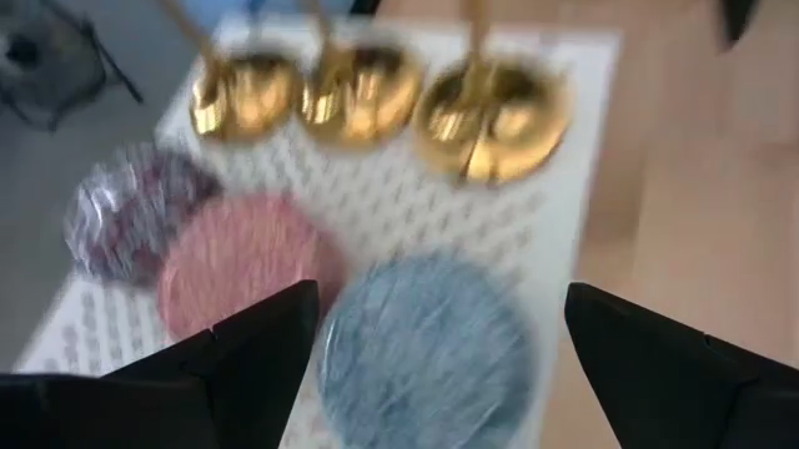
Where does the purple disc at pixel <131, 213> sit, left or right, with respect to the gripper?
Left

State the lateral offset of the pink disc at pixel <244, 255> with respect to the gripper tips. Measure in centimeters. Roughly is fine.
6 cm to the left

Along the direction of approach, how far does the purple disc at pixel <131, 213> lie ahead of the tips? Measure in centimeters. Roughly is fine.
5 cm

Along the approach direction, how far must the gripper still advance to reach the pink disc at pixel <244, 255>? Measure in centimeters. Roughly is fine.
3 cm

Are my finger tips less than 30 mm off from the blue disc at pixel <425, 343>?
Yep

